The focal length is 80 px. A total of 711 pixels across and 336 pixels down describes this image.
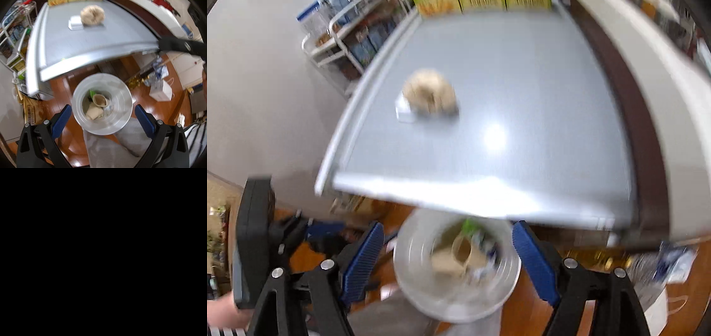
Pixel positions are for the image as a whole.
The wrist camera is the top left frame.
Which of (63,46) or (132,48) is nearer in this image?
(63,46)

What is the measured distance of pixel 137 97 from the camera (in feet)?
3.13

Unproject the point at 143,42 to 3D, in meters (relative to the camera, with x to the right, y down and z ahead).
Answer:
(0.116, -0.120, 0.179)

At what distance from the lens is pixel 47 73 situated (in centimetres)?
9.5

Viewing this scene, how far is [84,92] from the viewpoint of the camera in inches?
16.51

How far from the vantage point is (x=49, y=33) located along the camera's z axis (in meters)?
0.12

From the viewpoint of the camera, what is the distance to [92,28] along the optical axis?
0.15 meters

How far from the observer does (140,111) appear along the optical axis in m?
0.09

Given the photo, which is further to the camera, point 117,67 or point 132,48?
point 117,67

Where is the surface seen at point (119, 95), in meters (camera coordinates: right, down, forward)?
(0.092, 0.060, 0.439)

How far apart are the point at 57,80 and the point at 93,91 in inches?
21.86

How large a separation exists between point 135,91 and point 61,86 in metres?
0.90

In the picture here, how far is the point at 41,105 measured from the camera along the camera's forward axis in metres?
0.60

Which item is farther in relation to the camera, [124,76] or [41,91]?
[124,76]

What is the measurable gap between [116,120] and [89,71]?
66.0 centimetres

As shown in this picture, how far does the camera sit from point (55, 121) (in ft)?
0.23

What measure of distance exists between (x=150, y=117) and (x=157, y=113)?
1283 mm
